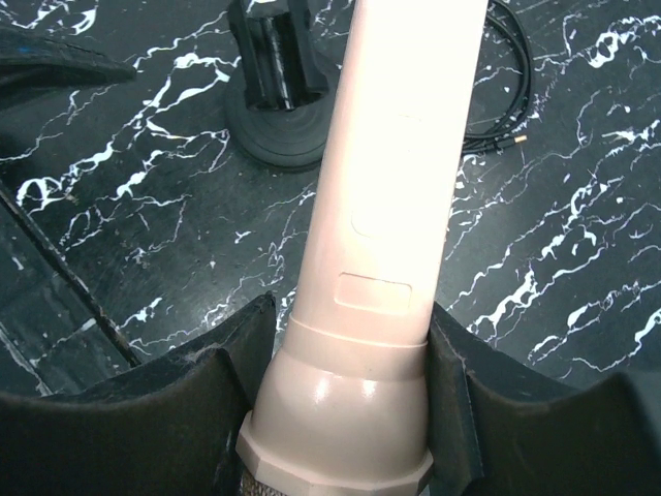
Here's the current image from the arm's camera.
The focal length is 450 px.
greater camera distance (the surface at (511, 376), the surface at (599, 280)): The surface at (599, 280).
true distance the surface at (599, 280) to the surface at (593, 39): 23.6 cm.
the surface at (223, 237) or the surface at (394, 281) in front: The surface at (394, 281).
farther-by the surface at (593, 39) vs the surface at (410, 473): 31.9 cm.
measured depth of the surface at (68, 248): 39.6 cm.
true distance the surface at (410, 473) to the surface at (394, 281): 4.4 cm.
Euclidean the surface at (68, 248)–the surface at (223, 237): 12.9 cm.
